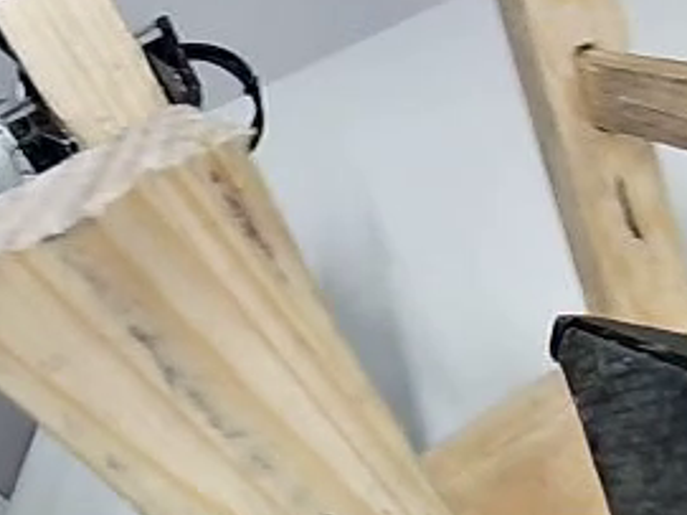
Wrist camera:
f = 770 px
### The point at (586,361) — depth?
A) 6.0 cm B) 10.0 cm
B) 10.0 cm

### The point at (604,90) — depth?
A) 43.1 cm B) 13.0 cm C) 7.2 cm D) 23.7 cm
D) 23.7 cm

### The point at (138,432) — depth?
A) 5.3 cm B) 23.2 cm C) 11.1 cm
C) 11.1 cm

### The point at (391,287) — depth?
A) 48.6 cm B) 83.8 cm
A) 48.6 cm

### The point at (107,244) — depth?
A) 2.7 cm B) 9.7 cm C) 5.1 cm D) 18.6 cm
B) 9.7 cm

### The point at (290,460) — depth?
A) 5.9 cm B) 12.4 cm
B) 12.4 cm

